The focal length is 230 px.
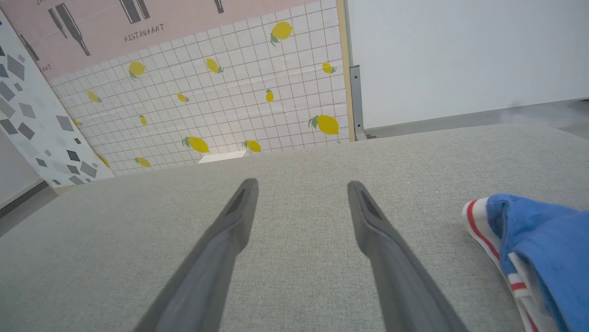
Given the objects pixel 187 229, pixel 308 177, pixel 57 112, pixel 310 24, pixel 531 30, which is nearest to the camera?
pixel 187 229

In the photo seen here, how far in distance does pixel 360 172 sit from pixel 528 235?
18.9 centimetres

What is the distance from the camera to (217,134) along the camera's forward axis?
100.2 centimetres

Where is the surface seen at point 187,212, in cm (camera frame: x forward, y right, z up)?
(32.5, -15.5, -6.8)

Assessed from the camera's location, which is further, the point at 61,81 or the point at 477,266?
the point at 61,81

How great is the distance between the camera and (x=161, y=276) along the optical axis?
239 millimetres

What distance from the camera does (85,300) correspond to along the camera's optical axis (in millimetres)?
232

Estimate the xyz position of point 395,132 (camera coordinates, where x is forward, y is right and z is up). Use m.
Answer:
(1.085, 0.482, 0.154)

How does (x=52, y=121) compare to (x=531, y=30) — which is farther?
(x=52, y=121)

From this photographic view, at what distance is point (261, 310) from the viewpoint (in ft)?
0.620

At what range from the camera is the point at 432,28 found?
854 millimetres

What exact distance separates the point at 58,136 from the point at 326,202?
1513mm

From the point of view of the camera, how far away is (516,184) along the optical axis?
0.244m

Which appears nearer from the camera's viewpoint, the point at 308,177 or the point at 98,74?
the point at 308,177

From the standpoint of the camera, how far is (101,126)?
3.433ft

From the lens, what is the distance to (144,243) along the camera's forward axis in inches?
11.32

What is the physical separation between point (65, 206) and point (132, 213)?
243mm

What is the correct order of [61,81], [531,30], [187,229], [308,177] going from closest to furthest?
[187,229] → [308,177] → [531,30] → [61,81]

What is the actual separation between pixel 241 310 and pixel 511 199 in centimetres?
23.5

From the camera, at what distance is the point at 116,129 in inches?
41.38

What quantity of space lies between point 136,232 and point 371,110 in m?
0.998

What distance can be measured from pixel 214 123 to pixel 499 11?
1.183 m

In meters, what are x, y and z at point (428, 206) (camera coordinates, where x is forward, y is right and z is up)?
(0.240, 0.142, -0.044)
